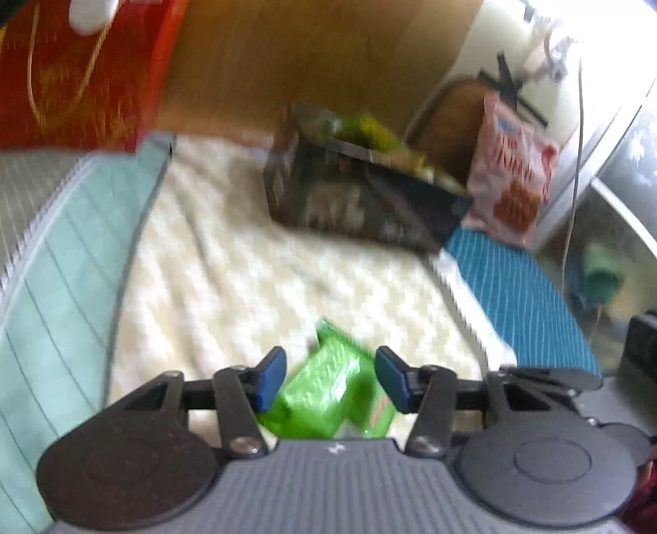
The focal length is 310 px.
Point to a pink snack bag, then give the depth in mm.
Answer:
(513, 176), 418 mm

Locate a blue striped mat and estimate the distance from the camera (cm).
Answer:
[517,300], 36.3 cm

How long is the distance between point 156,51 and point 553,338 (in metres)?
0.58

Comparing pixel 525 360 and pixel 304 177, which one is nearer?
pixel 304 177

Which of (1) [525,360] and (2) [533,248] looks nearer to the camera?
(1) [525,360]

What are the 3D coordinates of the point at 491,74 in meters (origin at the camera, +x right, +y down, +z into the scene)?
(0.261, -0.349, 0.376)

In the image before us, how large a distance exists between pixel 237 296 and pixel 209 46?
322 mm

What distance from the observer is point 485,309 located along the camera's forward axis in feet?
1.01

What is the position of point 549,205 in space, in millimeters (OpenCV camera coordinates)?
(528, -188, 605)

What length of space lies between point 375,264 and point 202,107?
1.006 ft

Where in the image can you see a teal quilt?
[65, 287]

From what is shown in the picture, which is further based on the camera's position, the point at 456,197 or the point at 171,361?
the point at 456,197

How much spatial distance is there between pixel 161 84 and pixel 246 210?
0.23 meters

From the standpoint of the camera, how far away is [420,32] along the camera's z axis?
0.29m

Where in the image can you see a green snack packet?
(324, 390)

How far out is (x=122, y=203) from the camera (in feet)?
0.62

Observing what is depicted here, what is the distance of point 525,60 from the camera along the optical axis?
1.126 ft

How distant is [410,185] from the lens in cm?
26.3

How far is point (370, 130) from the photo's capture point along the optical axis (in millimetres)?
299

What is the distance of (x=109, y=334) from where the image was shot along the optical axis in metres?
0.13

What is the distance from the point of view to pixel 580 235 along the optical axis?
1.801 ft
